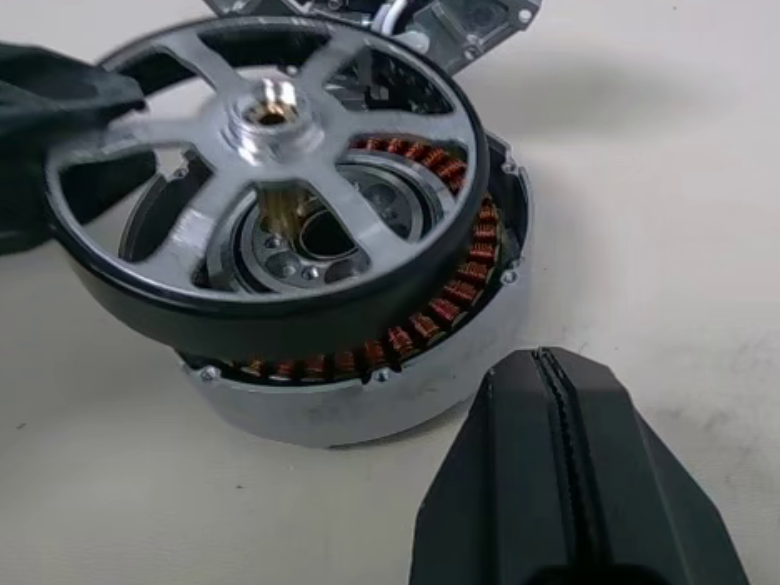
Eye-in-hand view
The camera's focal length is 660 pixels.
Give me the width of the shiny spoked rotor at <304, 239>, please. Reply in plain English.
The width of the shiny spoked rotor at <304, 239> is 7 cm.
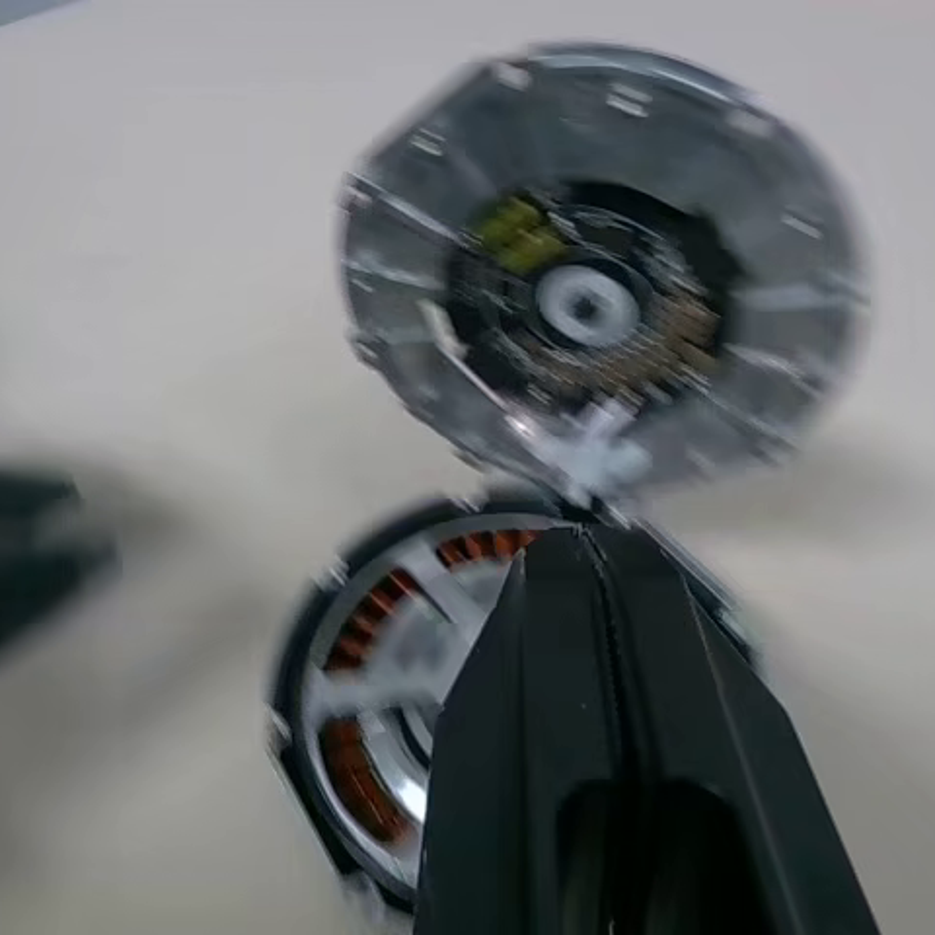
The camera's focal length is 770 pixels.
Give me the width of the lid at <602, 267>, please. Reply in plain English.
The width of the lid at <602, 267> is 9 cm.
